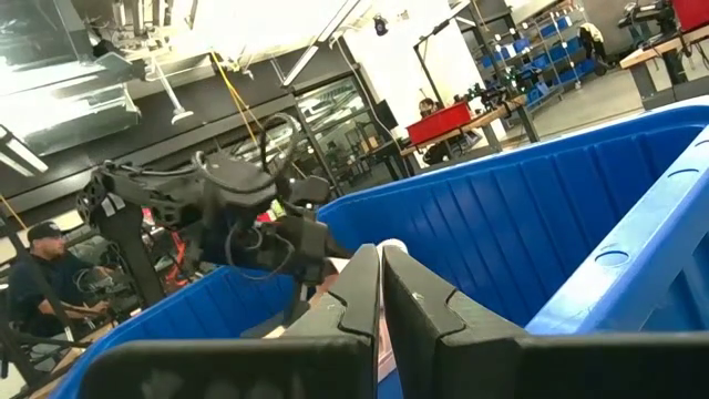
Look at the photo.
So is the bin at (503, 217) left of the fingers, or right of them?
right
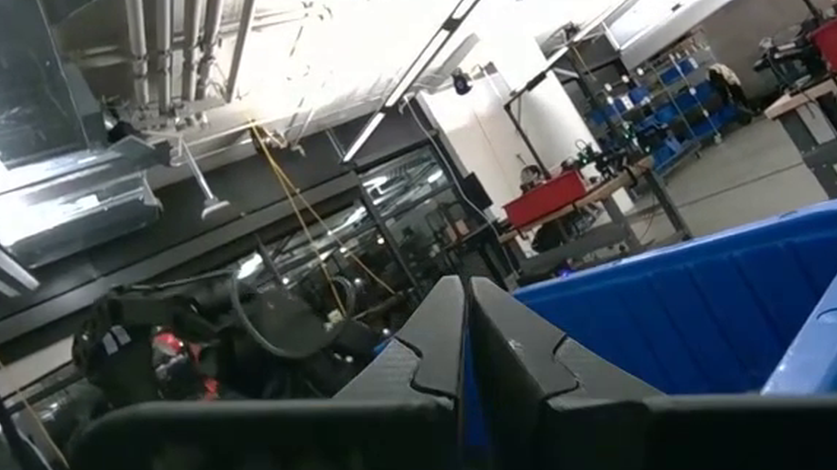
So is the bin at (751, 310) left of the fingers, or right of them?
right
